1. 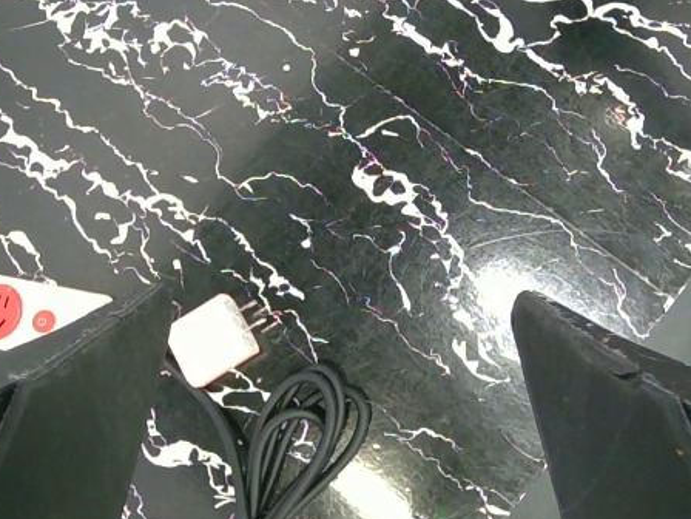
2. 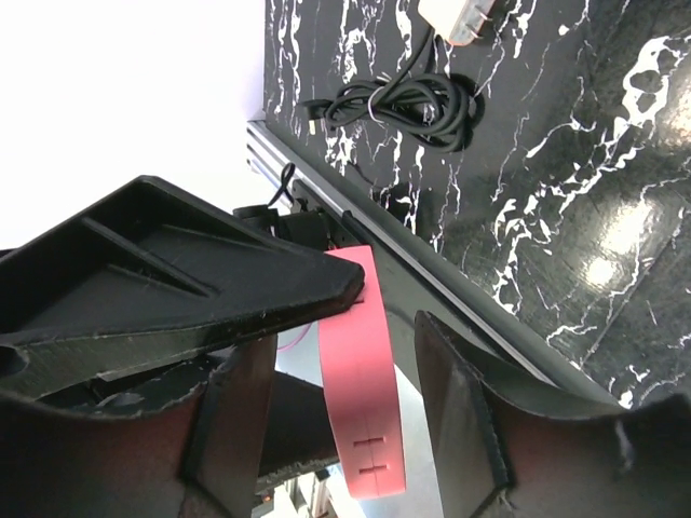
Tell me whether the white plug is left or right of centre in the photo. right
